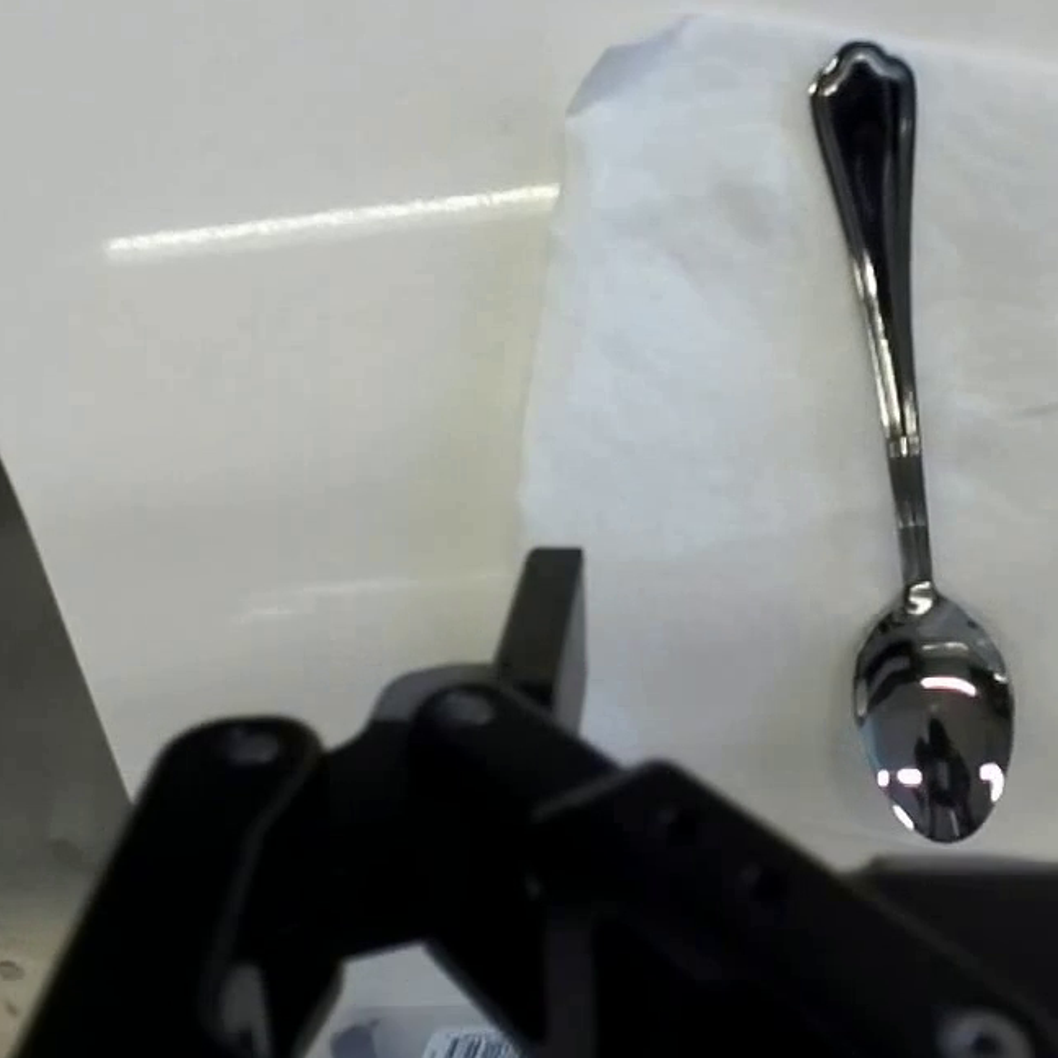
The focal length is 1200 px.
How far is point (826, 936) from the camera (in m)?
0.08
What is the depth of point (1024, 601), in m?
0.26
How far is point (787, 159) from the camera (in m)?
0.23
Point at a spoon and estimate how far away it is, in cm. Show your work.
Position in the image: (934, 680)
Edges: (886, 52), (942, 842)
Size in pixels = √((942 - 886)² + (842 - 52)²) = 792 px
Physical size ≈ 16.3 cm
Depth = focal length × physical size / size in pixels = 1200 × 16.3 / 792 = 24.7 cm
